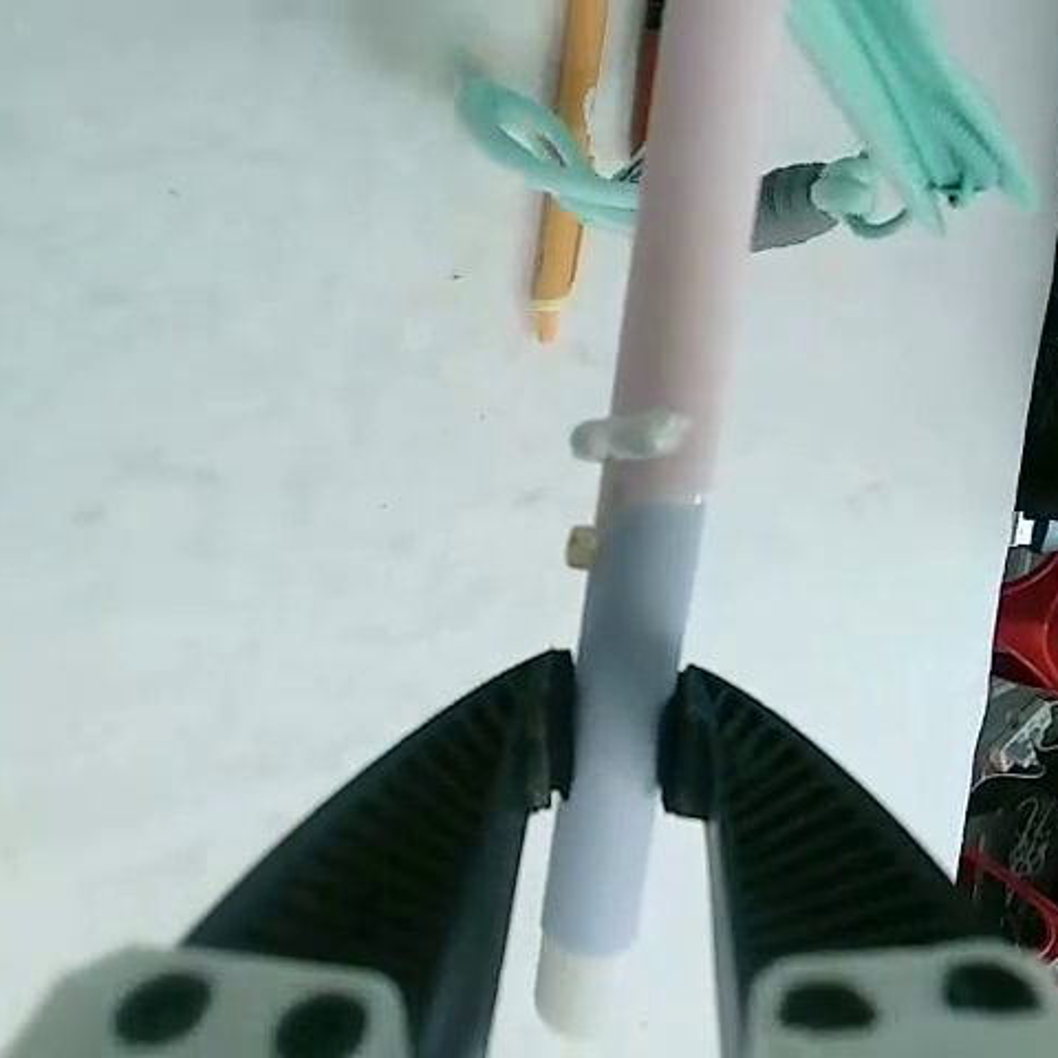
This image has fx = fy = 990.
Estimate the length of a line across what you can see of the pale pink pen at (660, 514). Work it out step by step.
Physical size ≈ 1.4 cm
Edges: (601, 505), (701, 521)
Apparent size = √((701 − 601)² + (521 − 505)²) = 101 px
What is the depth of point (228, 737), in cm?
29.8
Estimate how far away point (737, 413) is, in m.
0.393
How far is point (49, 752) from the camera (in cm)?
26.7
